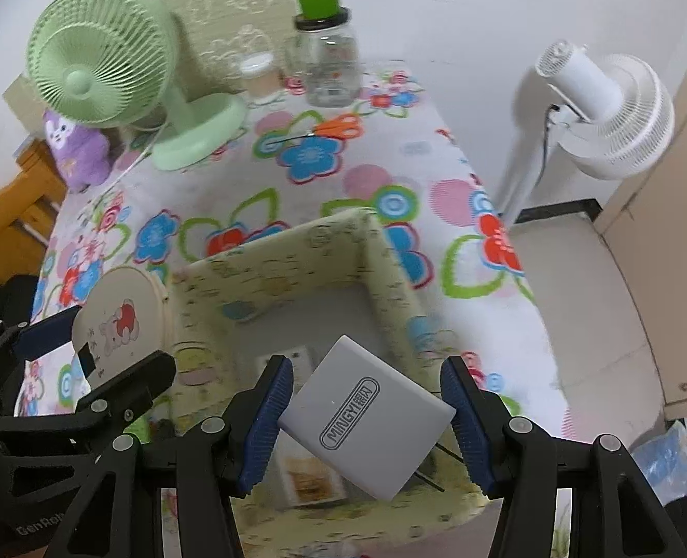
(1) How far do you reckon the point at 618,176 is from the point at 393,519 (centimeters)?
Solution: ~62.1cm
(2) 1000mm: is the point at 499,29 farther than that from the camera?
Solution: no
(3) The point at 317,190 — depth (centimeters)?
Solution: ~34.4cm
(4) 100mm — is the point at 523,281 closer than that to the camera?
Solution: no
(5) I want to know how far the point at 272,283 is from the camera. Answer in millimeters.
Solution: ~236mm
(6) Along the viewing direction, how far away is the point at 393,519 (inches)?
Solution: ~5.4in
